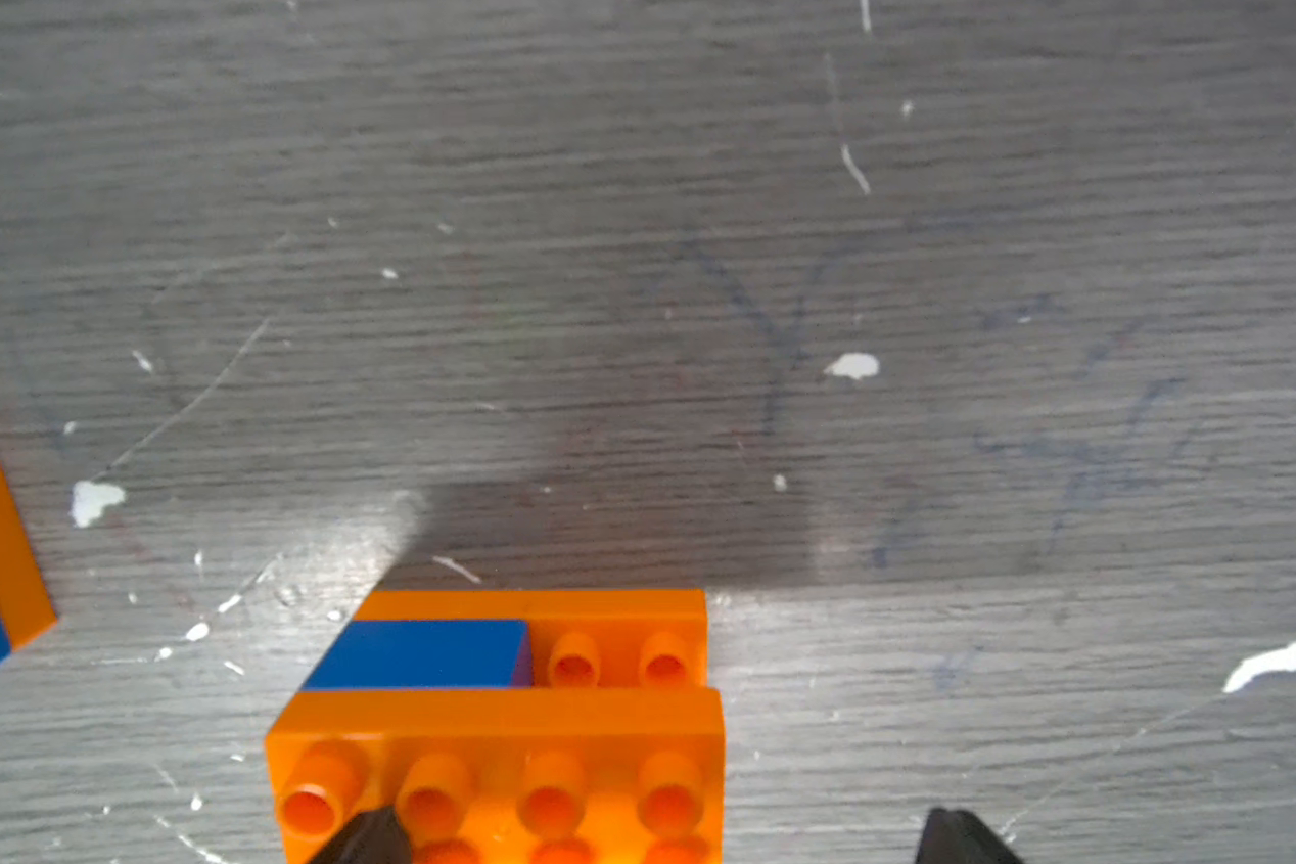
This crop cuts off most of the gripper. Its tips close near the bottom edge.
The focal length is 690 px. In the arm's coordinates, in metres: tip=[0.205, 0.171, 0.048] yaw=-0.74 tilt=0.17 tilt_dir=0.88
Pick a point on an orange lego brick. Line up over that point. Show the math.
Orange lego brick: pixel (619, 639)
Spot straight below the gripper: (689, 841)
Gap right in the image: about -0.012 m
Gap up in the image: about 0.016 m
Image right, in the arm's axes = (cos(yaw), sin(yaw)) = (cos(-0.74), sin(-0.74)) = (0.738, -0.674)
Image up, in the arm's axes = (-sin(yaw), cos(yaw)) = (0.674, 0.738)
Move = gap right * image right + gap up * image up = -0.012 * (0.738, -0.674) + 0.016 * (0.674, 0.738) = (0.002, 0.020) m
New position = tip + move = (0.205, 0.171) + (0.002, 0.020) = (0.207, 0.191) m
Length of the move = sqrt(0.002^2 + 0.020^2) = 0.02010 m
Lined up already (within 0.02 m)? 0.02010 >= 0.02, so no
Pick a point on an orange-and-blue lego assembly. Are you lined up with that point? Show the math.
Orange-and-blue lego assembly: pixel (523, 716)
Spot straight below the gripper: (689, 841)
Gap right in the image: about -0.022 m
Gap up in the image: about 0.018 m
Image right, in the arm's axes = (cos(yaw), sin(yaw)) = (cos(-0.74), sin(-0.74)) = (0.738, -0.674)
Image up, in the arm's axes = (-sin(yaw), cos(yaw)) = (0.674, 0.738)
Move = gap right * image right + gap up * image up = -0.022 * (0.738, -0.674) + 0.018 * (0.674, 0.738) = (-0.004, 0.028) m
New position = tip + move = (0.205, 0.171) + (-0.004, 0.028) = (0.201, 0.199) m
Length of the move = sqrt((-0.004)^2 + 0.028^2) = 0.028 m
Lined up (within 0.02 m)? 0.028 >= 0.02, so no
